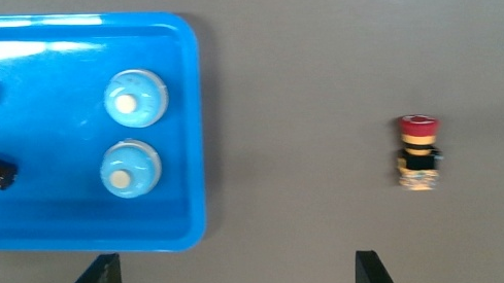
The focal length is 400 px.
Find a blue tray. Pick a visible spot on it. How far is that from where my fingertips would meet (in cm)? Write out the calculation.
Where the fingertips would meet: at (237, 259), depth: about 16.4 cm
Blue tray: at (47, 67), depth: about 44.0 cm
Forward = object depth - fingertip depth = 44.0 - 16.4 = 27.6 cm
Right of the fingertips: about -22.9 cm
Down from the fingertips: about -11.3 cm
Distance = sqrt(forward^2 + right^2 + down^2) = sqrt(27.6^2 + (-22.9)^2 + (-11.3)^2) = 37.6 cm
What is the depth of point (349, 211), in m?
0.47
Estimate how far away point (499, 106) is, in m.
0.44
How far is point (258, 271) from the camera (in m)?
0.49
